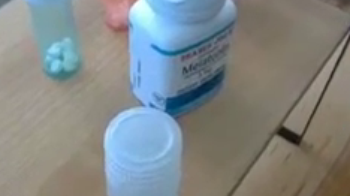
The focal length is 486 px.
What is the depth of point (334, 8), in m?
0.33
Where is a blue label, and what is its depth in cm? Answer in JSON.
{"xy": [199, 71], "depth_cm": 25.5}
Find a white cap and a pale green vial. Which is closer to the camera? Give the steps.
White cap: pixel (142, 135), depth ≈ 19.7 cm
Pale green vial: pixel (50, 17), depth ≈ 25.7 cm
Compare the depths: 19.7 < 25.7
Closer: white cap
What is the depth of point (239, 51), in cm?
30.8
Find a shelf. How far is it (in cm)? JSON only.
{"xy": [196, 169], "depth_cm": 26.0}
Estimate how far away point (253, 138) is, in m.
0.27
